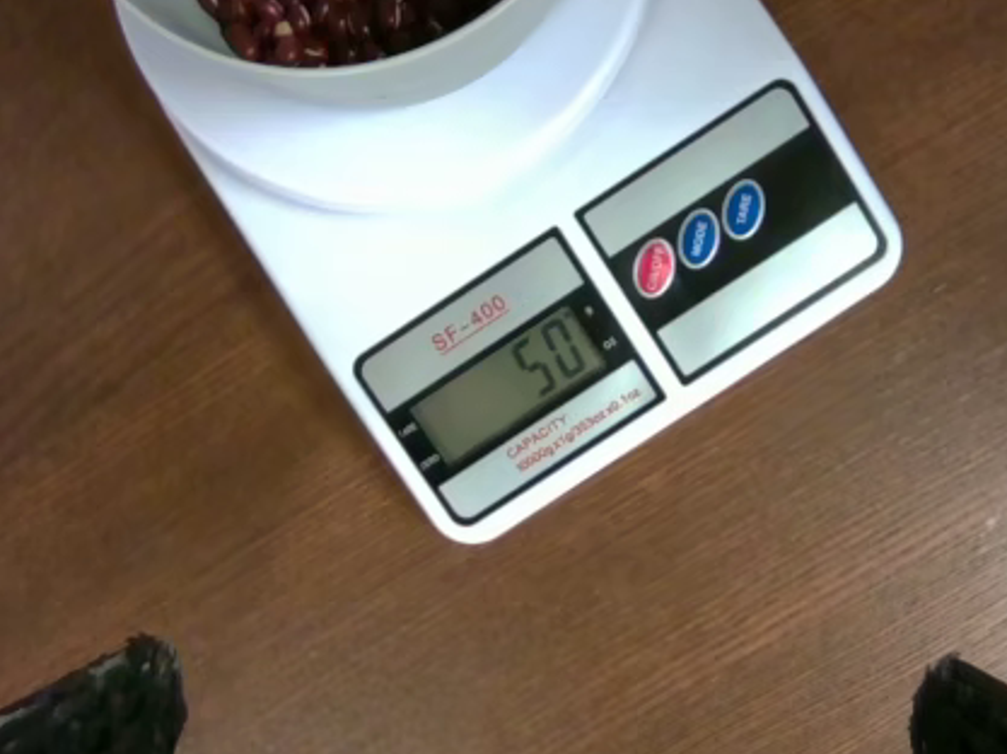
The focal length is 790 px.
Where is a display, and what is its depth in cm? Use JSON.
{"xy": [520, 380], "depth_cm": 21.4}
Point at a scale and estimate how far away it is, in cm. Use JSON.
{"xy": [551, 245], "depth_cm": 21.1}
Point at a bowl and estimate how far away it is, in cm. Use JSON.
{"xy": [428, 71], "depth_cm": 16.5}
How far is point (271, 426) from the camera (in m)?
0.24
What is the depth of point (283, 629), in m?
0.23
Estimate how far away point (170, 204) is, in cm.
23.9
